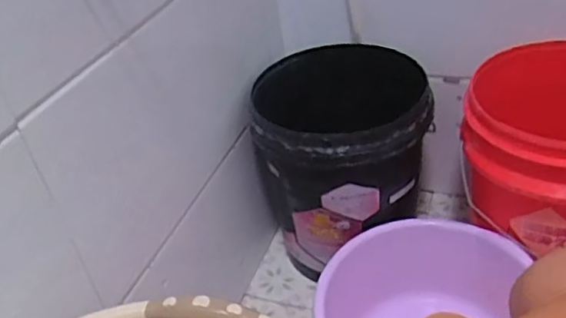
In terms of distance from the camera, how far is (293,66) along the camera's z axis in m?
1.187

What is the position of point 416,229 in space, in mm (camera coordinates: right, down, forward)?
(230, 121, 1016)

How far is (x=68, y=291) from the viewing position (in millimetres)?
674

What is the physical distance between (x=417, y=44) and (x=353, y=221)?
0.545 metres

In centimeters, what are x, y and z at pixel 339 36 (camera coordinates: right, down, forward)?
(12.8, -27.7, 133.0)

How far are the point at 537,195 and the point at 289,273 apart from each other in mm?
525

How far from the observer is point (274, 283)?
3.865 feet

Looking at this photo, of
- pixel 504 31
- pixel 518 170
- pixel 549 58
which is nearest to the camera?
pixel 518 170

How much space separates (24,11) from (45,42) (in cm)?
4.1

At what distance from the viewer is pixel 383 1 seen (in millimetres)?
1251

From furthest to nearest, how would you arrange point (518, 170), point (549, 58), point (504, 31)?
1. point (504, 31)
2. point (549, 58)
3. point (518, 170)

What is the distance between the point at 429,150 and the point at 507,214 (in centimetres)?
37.3

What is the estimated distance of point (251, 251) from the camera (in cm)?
120.8

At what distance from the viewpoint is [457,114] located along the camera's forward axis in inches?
47.89

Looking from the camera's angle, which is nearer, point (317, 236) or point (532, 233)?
point (532, 233)

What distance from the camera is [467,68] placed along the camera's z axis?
56.05 inches

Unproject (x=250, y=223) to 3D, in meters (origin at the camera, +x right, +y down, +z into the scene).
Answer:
(-0.066, 0.130, 1.188)

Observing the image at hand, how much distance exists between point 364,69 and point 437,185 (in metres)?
0.351

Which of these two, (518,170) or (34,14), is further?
(518,170)

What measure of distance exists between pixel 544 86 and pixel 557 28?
0.401m

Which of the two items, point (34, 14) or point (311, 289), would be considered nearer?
point (34, 14)

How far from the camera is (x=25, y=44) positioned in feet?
1.926

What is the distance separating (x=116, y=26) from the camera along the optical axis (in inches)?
28.80
